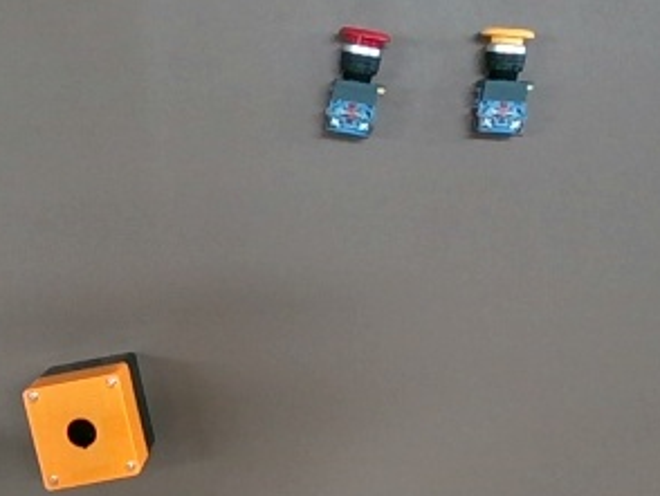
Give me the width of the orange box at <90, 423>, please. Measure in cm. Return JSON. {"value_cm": 8.5}
